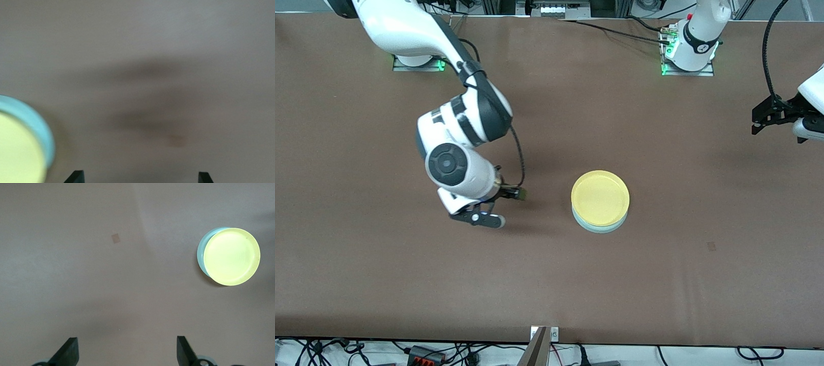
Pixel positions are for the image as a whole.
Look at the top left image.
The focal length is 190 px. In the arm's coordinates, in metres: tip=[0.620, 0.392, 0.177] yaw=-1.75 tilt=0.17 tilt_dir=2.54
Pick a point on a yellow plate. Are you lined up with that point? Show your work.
Yellow plate: at (15, 157)
Where the gripper would land: (155, 112)
Gap right in the picture ≈ -0.253 m
Gap up in the picture ≈ -0.078 m
Picture right, in the arm's axes = (cos(yaw), sin(yaw)) = (cos(-1.75), sin(-1.75)) = (-0.178, -0.984)
Picture up, in the arm's axes = (-sin(yaw), cos(yaw)) = (0.984, -0.178)
Move = gap right × picture right + gap up × picture up = -0.253 × (-0.178, -0.984) + (-0.078) × (0.984, -0.178) = (-0.032, 0.263) m
Target = tip + move = (0.620, 0.392) + (-0.032, 0.263) = (0.588, 0.655) m
Distance to move = √((-0.032)² + 0.263²) = 0.265 m
Lined up (within 0.02 m)? 0.265 ≥ 0.02, so no
